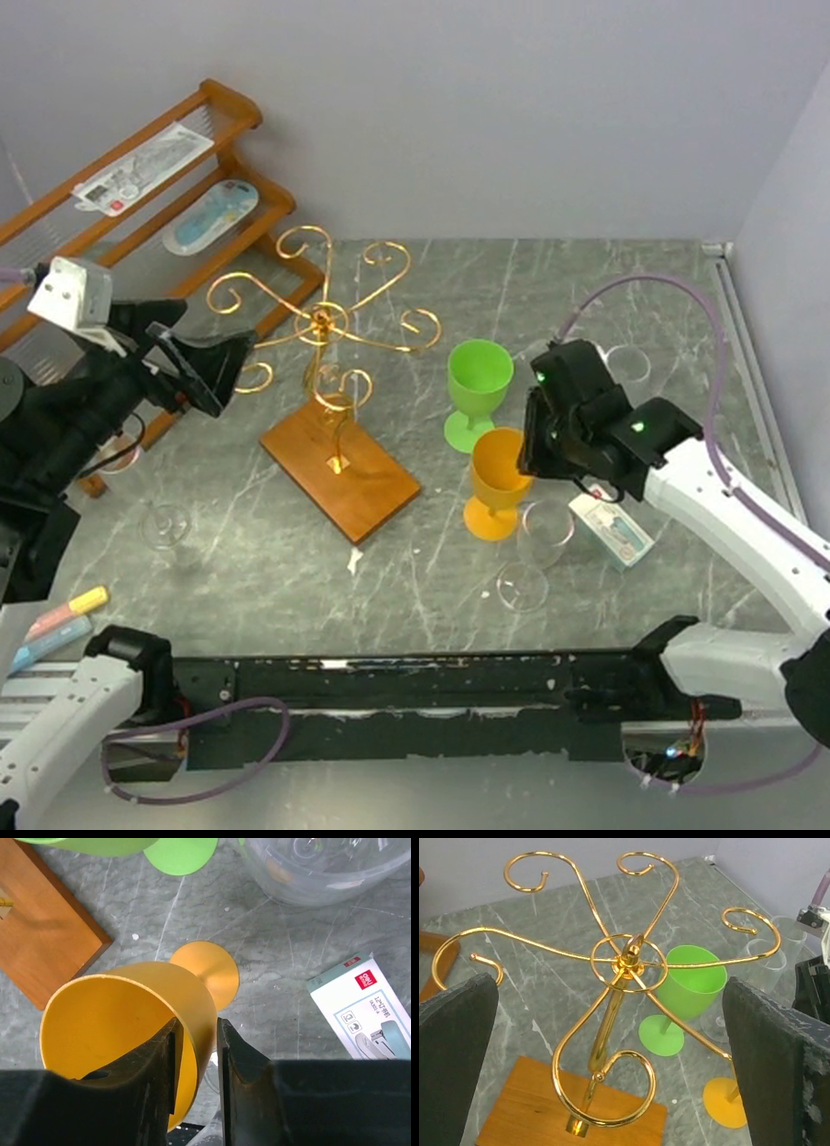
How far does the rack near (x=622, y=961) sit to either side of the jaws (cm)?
0.4 centimeters to the right
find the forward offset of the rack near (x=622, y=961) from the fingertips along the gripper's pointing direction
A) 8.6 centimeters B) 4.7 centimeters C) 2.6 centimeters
A)
